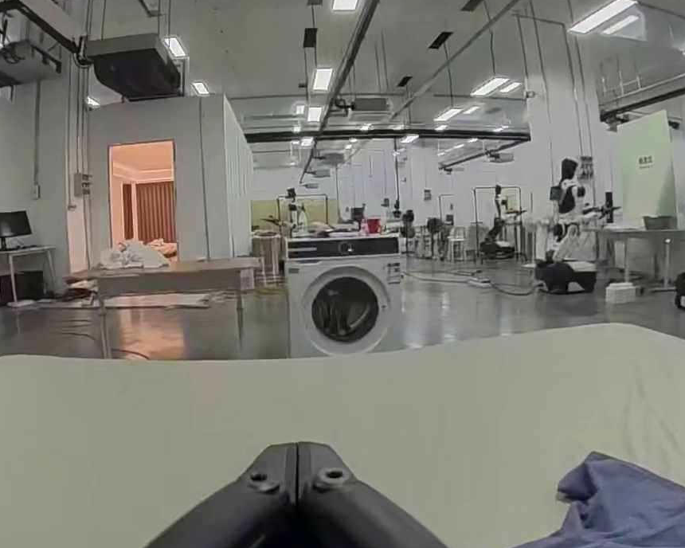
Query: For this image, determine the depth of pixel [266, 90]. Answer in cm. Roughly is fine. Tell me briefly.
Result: Measured from the camera, pixel [266, 90] is 890 cm away.
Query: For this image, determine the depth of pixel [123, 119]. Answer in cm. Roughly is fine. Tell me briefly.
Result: Measured from the camera, pixel [123, 119] is 660 cm away.
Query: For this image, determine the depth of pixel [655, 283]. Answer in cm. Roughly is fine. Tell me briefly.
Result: Measured from the camera, pixel [655, 283] is 499 cm away.
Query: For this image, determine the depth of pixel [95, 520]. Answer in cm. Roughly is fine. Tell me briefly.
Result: Measured from the camera, pixel [95, 520] is 47 cm away.
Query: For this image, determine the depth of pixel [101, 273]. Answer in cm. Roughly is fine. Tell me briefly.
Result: Measured from the camera, pixel [101, 273] is 206 cm away.
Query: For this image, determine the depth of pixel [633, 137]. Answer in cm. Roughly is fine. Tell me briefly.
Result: Measured from the camera, pixel [633, 137] is 507 cm away.
